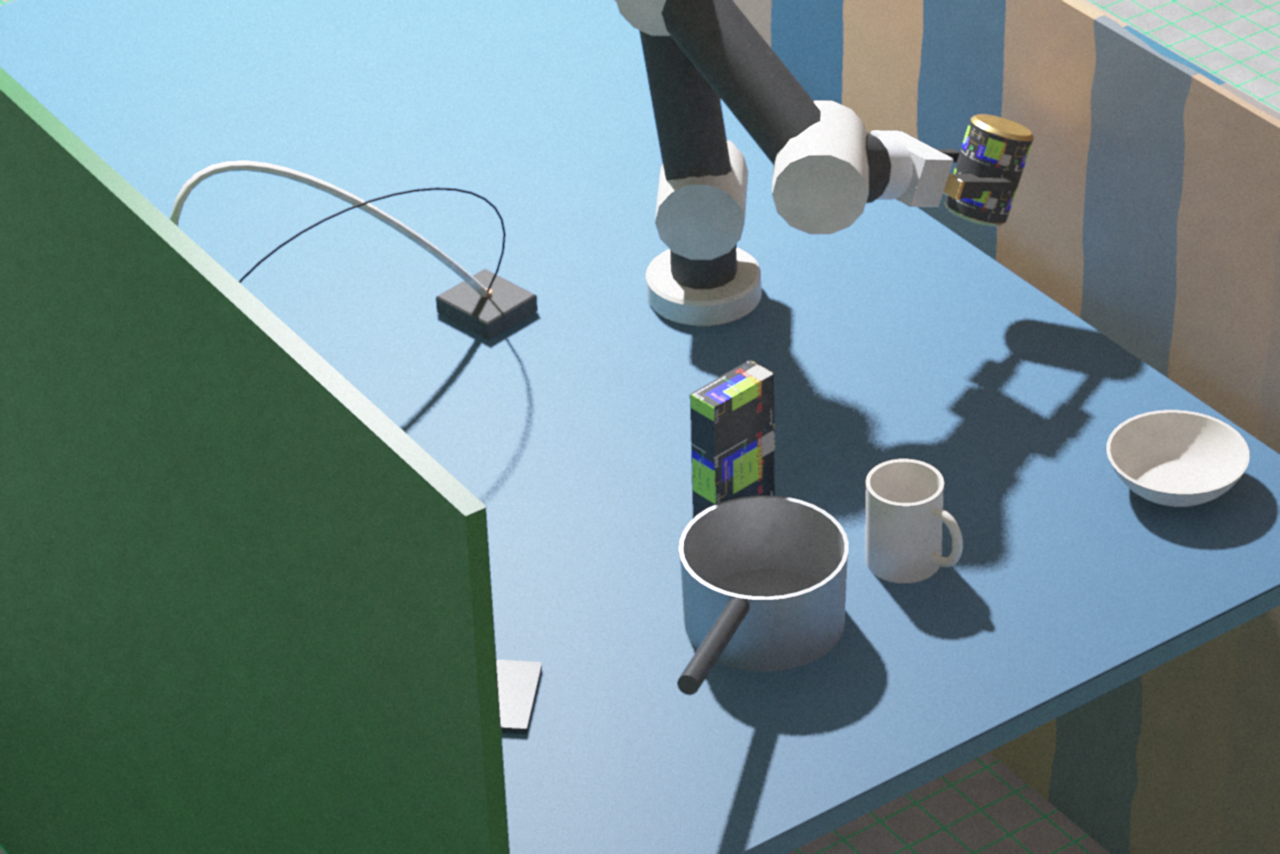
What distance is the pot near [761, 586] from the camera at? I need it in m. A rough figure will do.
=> 3.5 m
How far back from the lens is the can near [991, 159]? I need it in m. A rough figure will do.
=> 3.8 m
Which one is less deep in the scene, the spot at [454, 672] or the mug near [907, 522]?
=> The spot at [454, 672]
